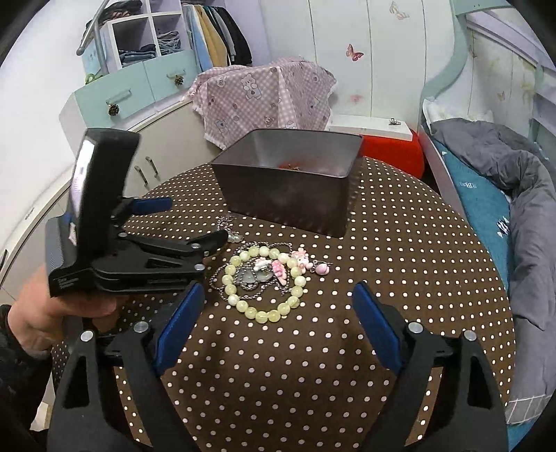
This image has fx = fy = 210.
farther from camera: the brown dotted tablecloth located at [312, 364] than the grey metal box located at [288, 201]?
No
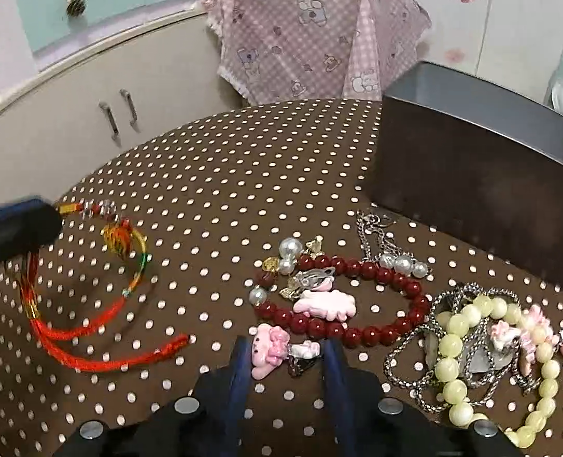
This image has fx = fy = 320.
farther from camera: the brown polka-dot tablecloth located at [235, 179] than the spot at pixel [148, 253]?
Yes
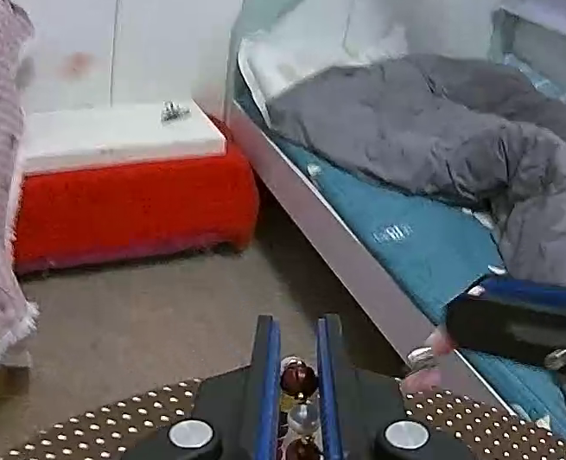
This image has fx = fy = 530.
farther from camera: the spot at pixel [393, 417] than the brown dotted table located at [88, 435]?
No
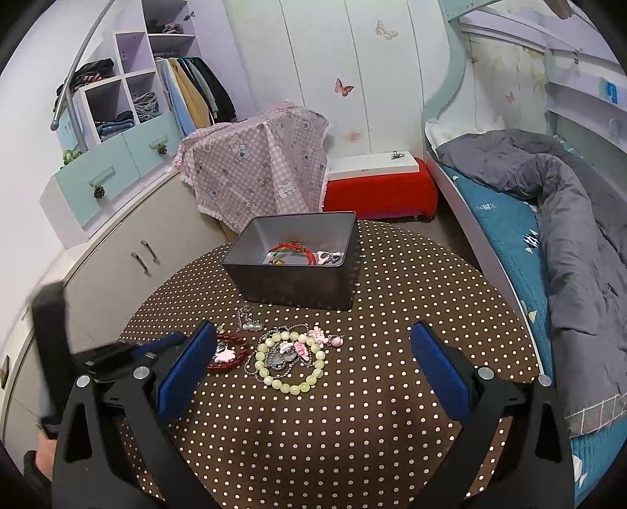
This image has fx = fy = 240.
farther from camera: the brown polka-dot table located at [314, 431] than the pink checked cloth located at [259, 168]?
No
